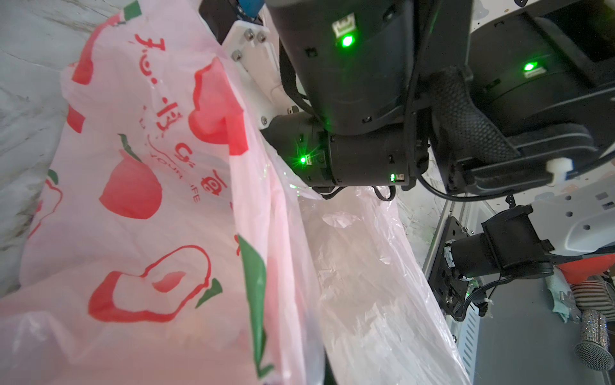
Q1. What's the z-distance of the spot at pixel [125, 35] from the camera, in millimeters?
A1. around 119 mm

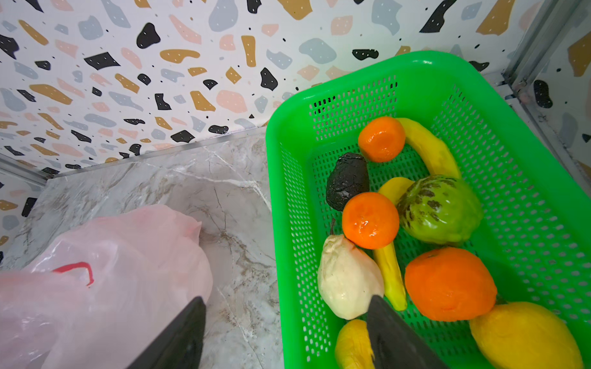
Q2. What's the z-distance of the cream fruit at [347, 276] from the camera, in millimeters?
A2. around 225 mm

